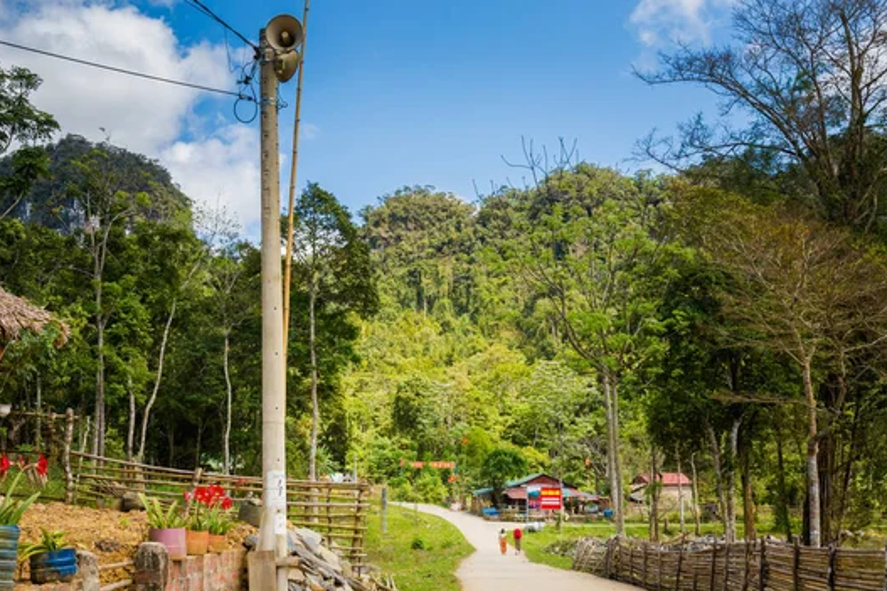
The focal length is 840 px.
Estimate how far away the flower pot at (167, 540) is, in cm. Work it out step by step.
Edges: (149, 540), (186, 540)
Real size: about 31.0 cm
Size in pixels = 186 - 149 = 37 px
Distance from the camera = focal length * real size / size in pixels = 840 * 31.0 / 37 = 703.8 cm
